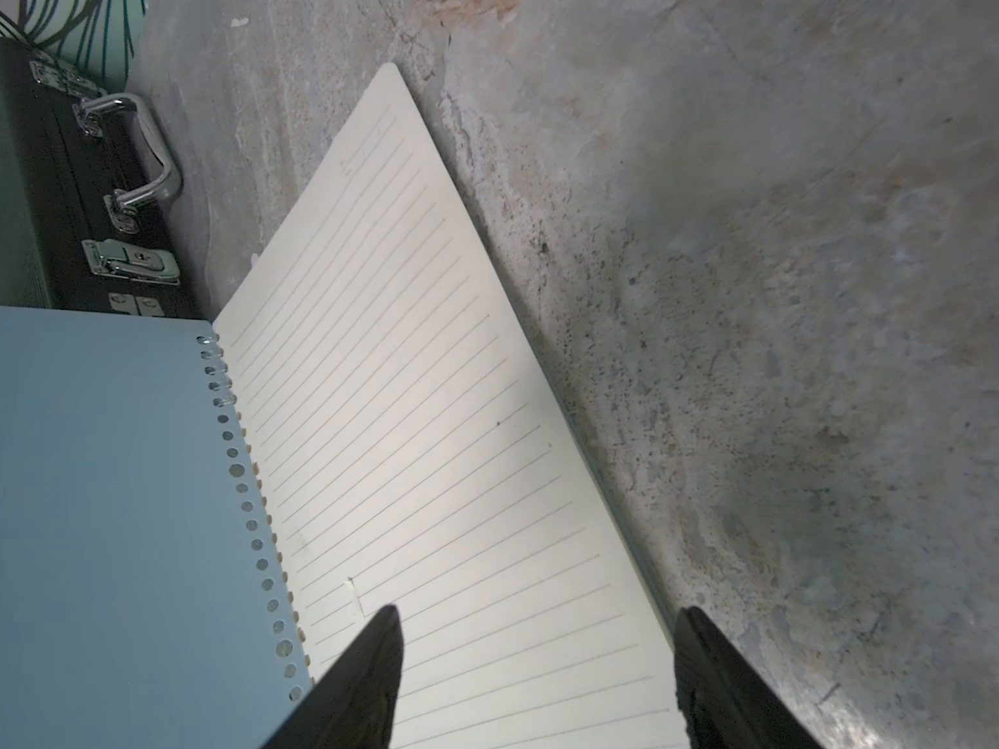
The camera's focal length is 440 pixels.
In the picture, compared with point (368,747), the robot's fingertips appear higher.
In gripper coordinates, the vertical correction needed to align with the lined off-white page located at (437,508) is 0.029 m down.
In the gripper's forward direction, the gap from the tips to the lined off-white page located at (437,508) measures 0.070 m.
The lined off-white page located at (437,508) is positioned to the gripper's left.
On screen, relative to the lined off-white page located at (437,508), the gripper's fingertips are lower.
